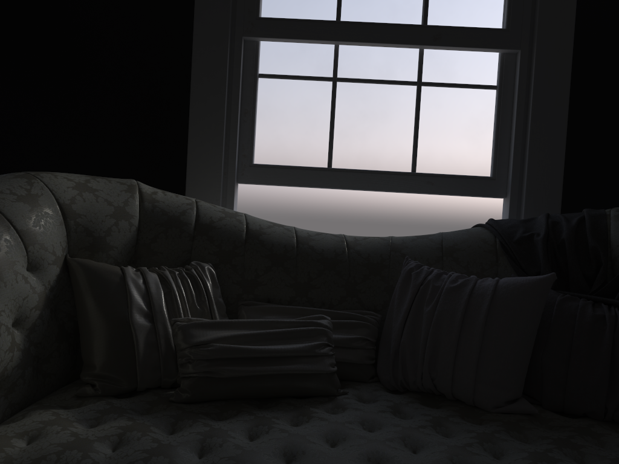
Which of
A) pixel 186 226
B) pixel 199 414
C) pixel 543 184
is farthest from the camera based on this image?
pixel 543 184

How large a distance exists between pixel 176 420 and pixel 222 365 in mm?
205

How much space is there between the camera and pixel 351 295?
81.9 inches

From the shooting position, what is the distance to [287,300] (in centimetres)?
206

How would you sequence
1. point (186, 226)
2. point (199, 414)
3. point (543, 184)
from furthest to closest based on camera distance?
point (543, 184)
point (186, 226)
point (199, 414)

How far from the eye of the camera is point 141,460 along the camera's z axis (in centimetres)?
123

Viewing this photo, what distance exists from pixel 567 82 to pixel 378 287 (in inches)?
57.0

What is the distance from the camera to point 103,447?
129 cm

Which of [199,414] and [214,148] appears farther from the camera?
[214,148]

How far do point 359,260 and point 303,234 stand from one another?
26 cm

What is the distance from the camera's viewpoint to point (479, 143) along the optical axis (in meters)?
2.71

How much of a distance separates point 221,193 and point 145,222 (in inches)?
26.2

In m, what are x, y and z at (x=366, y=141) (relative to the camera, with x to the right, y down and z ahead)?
(0.29, -0.52, 2.73)

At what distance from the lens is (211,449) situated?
4.27 ft

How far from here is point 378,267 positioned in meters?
2.12

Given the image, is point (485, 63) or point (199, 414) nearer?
point (199, 414)

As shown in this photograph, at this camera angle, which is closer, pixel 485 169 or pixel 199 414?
pixel 199 414

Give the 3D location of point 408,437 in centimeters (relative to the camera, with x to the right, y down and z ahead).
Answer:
(26, 52, 143)

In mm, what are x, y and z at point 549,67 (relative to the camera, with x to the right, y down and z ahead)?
(1158, -842, 2583)

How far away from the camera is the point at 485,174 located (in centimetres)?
272

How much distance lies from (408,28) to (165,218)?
1521 mm

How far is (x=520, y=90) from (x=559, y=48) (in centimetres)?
26

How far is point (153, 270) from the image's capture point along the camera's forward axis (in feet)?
6.28
